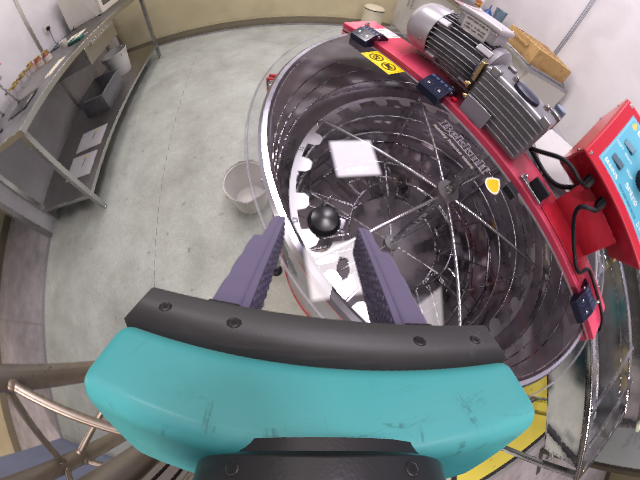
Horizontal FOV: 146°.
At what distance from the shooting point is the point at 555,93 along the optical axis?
102.6 centimetres

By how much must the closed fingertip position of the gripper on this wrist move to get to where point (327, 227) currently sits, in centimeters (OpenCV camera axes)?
(0.6, -0.7, 1.0)

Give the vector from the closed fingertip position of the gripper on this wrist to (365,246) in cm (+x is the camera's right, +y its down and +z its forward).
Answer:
(3.1, 0.8, -3.8)

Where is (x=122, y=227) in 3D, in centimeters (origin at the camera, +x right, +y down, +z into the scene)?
(-126.6, -8.0, 125.9)

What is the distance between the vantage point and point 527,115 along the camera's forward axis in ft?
0.783

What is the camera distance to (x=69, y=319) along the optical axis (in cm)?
100.8

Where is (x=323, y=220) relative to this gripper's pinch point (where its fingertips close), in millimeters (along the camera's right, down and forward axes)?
(3, -13, 11)

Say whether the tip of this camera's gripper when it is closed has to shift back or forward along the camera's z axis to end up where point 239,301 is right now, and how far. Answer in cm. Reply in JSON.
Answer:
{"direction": "back", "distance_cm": 11.4}

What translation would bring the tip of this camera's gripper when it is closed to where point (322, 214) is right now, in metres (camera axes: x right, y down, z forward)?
(0.002, -0.019, 0.013)

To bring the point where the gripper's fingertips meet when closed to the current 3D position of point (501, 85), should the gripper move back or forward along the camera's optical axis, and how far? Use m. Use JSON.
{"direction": "forward", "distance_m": 0.037}

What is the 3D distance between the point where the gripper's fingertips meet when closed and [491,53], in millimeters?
388

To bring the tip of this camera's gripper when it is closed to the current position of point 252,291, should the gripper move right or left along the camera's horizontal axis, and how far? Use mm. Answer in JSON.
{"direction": "left", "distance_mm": 29}

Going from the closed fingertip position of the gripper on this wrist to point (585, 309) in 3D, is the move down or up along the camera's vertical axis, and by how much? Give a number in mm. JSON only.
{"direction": "down", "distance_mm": 116}

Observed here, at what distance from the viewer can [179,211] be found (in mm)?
1334

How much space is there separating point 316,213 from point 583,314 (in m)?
0.454

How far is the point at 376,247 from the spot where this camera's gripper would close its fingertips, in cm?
5.6

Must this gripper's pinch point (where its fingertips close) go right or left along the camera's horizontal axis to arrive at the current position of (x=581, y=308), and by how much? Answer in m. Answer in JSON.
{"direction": "right", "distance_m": 0.421}

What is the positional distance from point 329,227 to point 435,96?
30.5cm

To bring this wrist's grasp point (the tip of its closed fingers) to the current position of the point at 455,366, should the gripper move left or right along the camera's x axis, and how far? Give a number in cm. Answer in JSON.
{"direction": "right", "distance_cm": 4.2}
